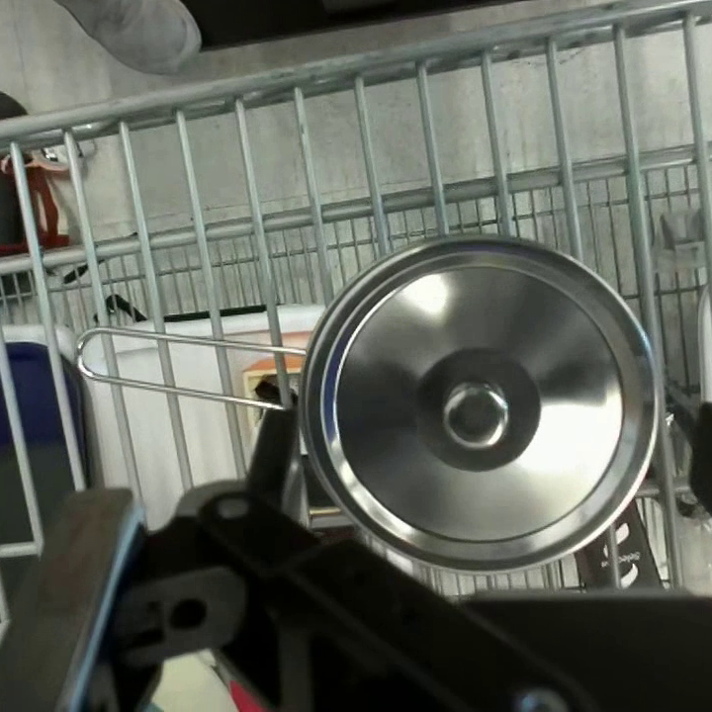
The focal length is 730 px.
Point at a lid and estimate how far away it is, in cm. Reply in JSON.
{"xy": [410, 466], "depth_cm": 22.9}
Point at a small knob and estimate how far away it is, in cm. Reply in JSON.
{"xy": [476, 416], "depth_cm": 22.4}
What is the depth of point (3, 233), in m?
0.934
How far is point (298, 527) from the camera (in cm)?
11.2
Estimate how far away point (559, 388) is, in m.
0.222
